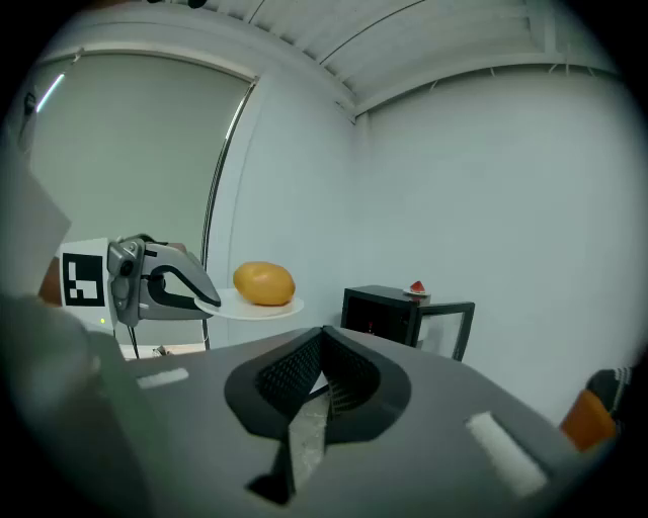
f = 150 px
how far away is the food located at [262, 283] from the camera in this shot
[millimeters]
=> 189
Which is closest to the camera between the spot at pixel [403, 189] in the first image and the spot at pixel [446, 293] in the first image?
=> spot at pixel [446, 293] in the first image
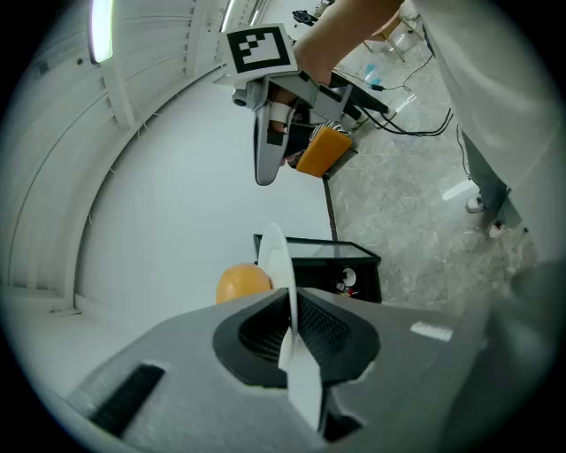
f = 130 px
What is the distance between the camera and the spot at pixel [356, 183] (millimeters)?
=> 1366
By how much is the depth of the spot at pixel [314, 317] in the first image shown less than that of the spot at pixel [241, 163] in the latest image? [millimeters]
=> 372
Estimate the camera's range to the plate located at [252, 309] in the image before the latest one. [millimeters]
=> 186
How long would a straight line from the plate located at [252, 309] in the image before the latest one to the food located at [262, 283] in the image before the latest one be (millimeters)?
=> 38
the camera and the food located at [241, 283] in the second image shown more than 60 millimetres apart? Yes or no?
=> yes
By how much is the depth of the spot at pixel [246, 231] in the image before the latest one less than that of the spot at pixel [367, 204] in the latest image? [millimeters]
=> 502
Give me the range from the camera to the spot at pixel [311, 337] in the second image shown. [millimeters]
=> 75
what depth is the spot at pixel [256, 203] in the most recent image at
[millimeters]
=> 1304
